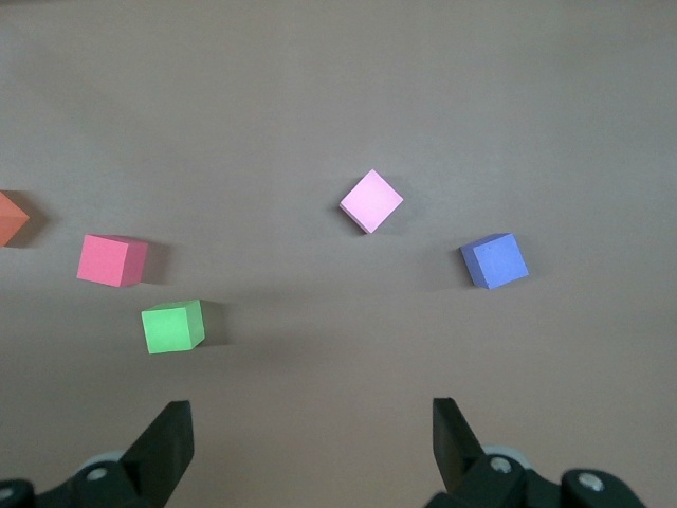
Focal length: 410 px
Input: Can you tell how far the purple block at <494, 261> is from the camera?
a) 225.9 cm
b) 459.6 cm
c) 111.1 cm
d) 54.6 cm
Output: d) 54.6 cm
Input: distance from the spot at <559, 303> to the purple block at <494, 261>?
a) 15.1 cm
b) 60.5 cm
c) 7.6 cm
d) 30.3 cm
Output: a) 15.1 cm
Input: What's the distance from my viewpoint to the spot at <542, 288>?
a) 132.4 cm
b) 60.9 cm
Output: b) 60.9 cm
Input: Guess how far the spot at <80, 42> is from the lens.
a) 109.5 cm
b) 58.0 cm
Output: b) 58.0 cm
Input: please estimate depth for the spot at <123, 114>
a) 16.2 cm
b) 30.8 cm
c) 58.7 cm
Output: c) 58.7 cm
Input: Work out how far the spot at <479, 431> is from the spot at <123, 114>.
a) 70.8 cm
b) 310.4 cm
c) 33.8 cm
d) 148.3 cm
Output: a) 70.8 cm
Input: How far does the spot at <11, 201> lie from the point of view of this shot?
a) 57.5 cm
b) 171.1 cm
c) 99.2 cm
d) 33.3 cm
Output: a) 57.5 cm
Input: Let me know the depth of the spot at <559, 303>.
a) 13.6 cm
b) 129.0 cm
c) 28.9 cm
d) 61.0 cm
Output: d) 61.0 cm
